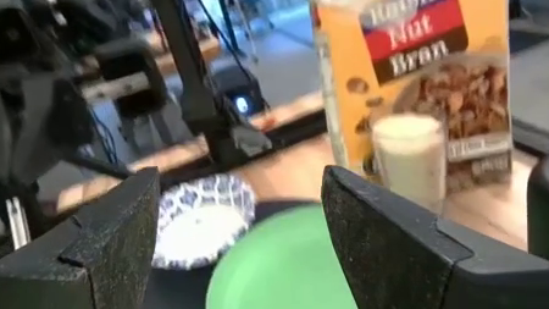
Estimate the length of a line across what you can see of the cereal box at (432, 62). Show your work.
Physical size ≈ 22.1 cm
Edge pixels: (321, 65), (508, 61)
Size in pixels = √((508 - 321)² + (65 - 61)²) = 187 px
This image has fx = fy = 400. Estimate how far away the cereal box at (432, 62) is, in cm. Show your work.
Depth = focal length × physical size / size in pixels = 400 × 22.1 / 187 = 47.3 cm
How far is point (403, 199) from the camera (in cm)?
8.3
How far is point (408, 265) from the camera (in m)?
0.069
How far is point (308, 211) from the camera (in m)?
0.521
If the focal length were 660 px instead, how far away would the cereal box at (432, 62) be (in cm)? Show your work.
Depth = focal length × physical size / size in pixels = 660 × 22.1 / 187 = 78.0 cm
